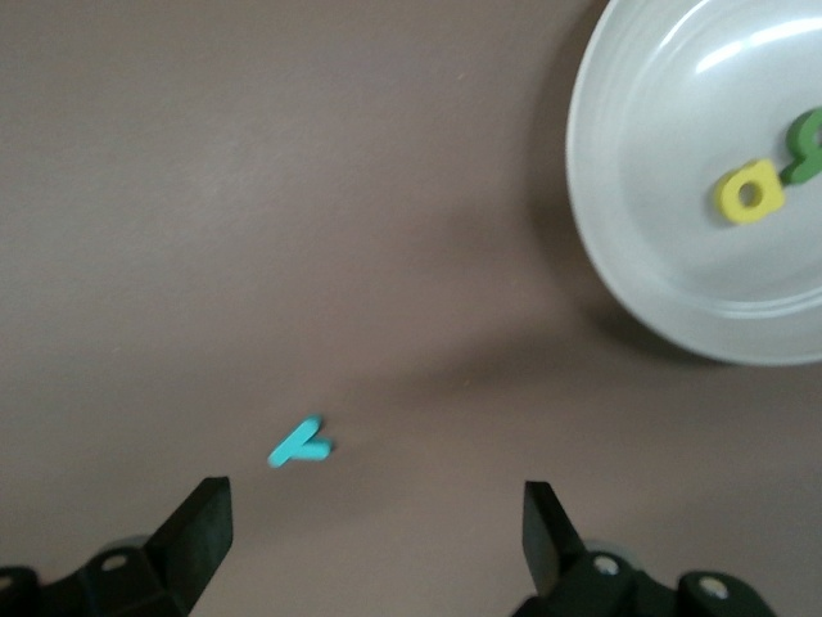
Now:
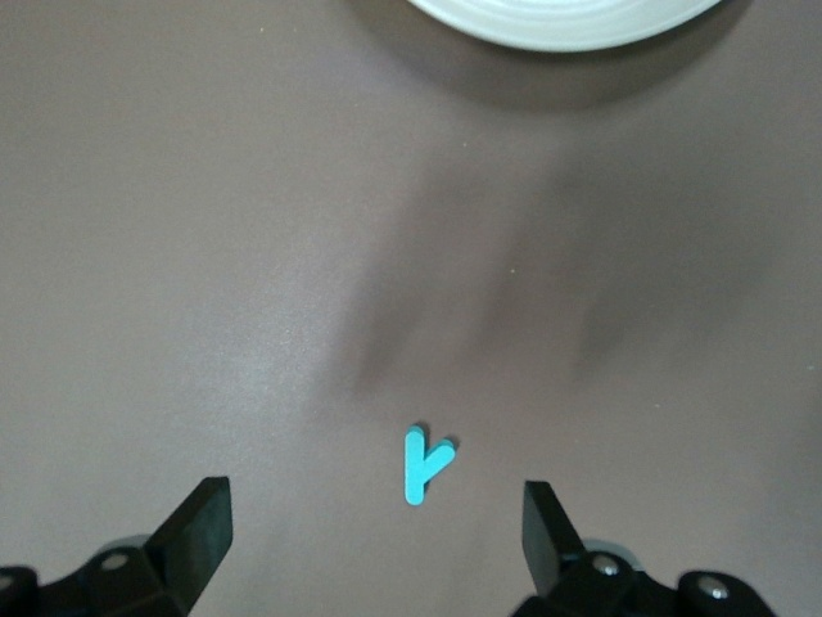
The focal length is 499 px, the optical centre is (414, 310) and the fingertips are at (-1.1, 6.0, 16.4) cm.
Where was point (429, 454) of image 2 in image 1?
[309, 443]
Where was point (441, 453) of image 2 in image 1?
[317, 448]
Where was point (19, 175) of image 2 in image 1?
out of view
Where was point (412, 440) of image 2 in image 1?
[306, 427]
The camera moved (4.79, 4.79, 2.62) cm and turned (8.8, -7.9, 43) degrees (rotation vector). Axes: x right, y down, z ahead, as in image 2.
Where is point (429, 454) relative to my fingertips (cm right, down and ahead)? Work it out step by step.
In image 1: (309, 443)
Lens distortion: small
Corrected for the turn = (309, 443) rotated by (-8.8, 7.9, -43) degrees = (522, 535)
Parallax in x = 522 - 429 = 93 px
Pixels from centre = 522 - 414 = 108 px
Depth = (focal length · move right - pixels from centre · move ahead) / parallax = (499 · 4.79 - 108 · 2.62) / 93 = (2390.21 - 282.96) / 93 = 2107.25 / 93 = 22.7 cm
Right of the camera = (x - centre x) · depth / focal length = (429 - 414) · 22.7 / 499 = 0.7 cm
Down from the camera = (y - centre y) · depth / focal length = (454 - 310) · 22.7 / 499 = 6.6 cm
Offset = (right, down, depth) - fingertips = (0.7, 6.6, 22.7) - (-1.1, 6.0, 16.4) = (1.8, 0.6, 6.3) cm
Between the fingers? no
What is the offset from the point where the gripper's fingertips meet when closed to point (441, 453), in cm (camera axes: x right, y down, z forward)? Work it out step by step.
In image 1: (317, 448)
Lens distortion: small
Corrected for the turn = (317, 448) rotated by (-8.8, 7.9, -43) degrees = (532, 534)
Parallax in x = 532 - 441 = 91 px
Pixels from centre = 532 - 414 = 118 px
Depth = (focal length · move right - pixels from centre · move ahead) / parallax = (499 · 4.79 - 118 · 2.62) / 91 = (2390.21 - 309.16) / 91 = 2081.05 / 91 = 22.9 cm
Right of the camera = (x - centre x) · depth / focal length = (441 - 414) · 22.9 / 499 = 1.2 cm
Down from the camera = (y - centre y) · depth / focal length = (453 - 310) · 22.9 / 499 = 6.6 cm
Offset = (right, down, depth) - fingertips = (1.2, 6.6, 22.9) - (-1.1, 6.0, 16.4) = (2.3, 0.6, 6.5) cm
Between the fingers? no
